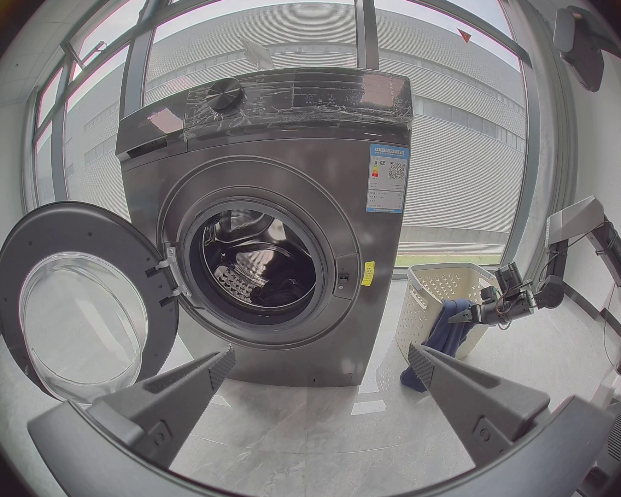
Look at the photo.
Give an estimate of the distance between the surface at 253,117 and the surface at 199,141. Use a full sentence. The direct distance between the surface at 253,117 and the surface at 199,141 works out to 10.3 cm.
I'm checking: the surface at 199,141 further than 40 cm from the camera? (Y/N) N.
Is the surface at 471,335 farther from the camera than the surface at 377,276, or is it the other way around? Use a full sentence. When the surface at 471,335 and the surface at 377,276 are compared by camera distance, the farther is the surface at 471,335.
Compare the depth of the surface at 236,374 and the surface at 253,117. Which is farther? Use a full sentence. Looking at the surface at 236,374 and the surface at 253,117, the one further back is the surface at 236,374.
